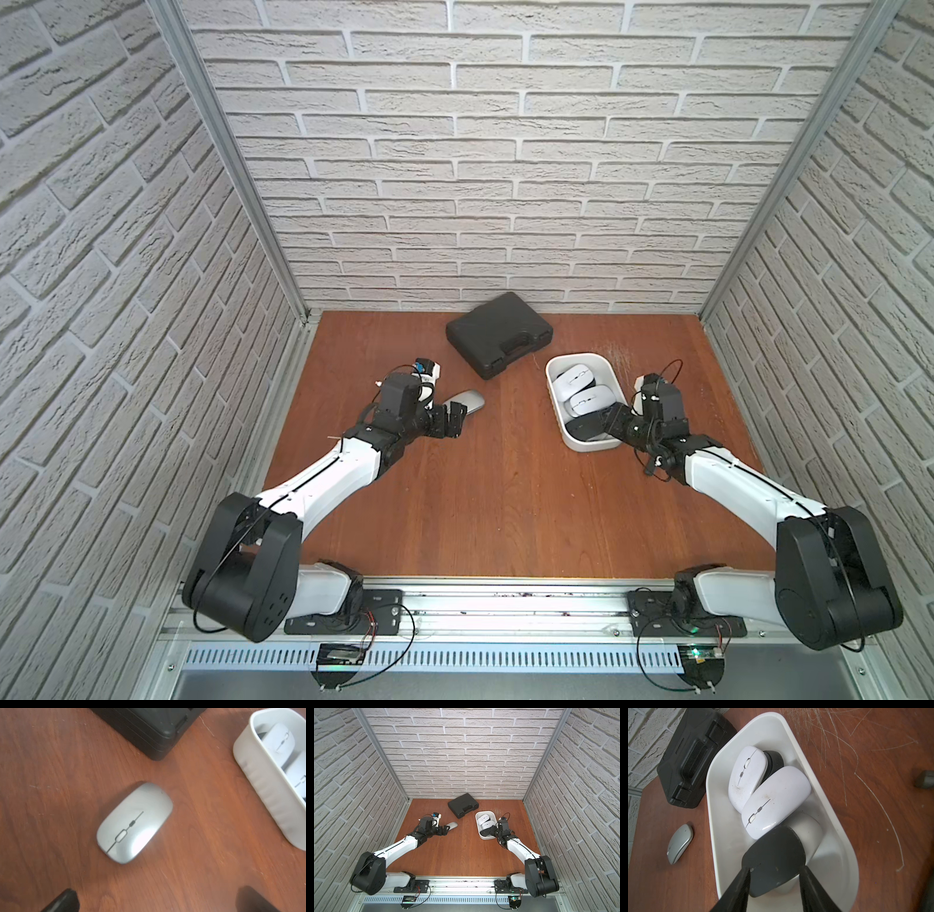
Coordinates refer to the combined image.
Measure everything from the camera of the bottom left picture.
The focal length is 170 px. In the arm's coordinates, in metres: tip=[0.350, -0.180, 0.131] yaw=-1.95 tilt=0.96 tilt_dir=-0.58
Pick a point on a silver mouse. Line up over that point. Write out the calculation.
Silver mouse: pixel (134, 823)
Going straight down, the gripper lands at: (132, 889)
Error right in the picture ≈ -0.005 m
Error up in the picture ≈ 0.067 m
Picture right, in the arm's axes = (cos(yaw), sin(yaw)) = (cos(-1.95), sin(-1.95)) = (-0.370, -0.929)
Picture up, in the arm's axes = (-sin(yaw), cos(yaw)) = (0.929, -0.370)
Move = error right × picture right + error up × picture up = -0.005 × (-0.370, -0.929) + 0.067 × (0.929, -0.370) = (0.064, -0.020) m
New position = tip + move = (0.350, -0.180) + (0.064, -0.020) = (0.414, -0.200) m
Distance to move = √(0.064² + (-0.020)²) = 0.067 m
Lined up before moving (within 0.02 m)? 0.067 ≥ 0.02, so no
